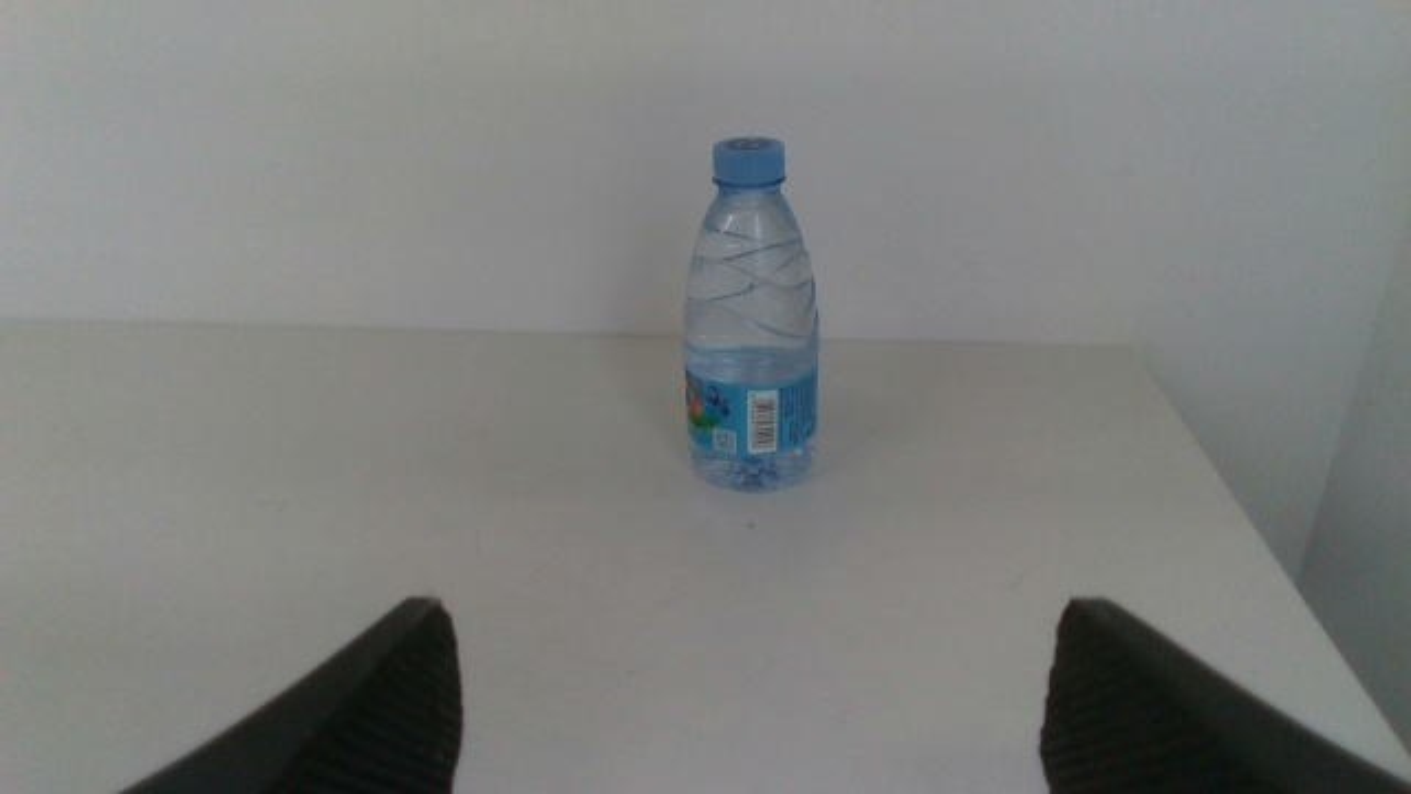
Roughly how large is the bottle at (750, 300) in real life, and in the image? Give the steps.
True size: about 16.7 cm
Edge pixels: (750, 137), (750, 488)
Size in pixels = 488 - 137 = 351 px
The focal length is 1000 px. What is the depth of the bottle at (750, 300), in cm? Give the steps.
Distance from the camera = focal length * true size / size in pixels = 1000 * 16.7 / 351 = 47.6 cm
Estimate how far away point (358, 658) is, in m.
0.097
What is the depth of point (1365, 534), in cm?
63.4
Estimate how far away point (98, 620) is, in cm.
41.3
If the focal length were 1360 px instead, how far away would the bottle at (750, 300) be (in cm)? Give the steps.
Distance from the camera = focal length * true size / size in pixels = 1360 * 16.7 / 351 = 64.7 cm
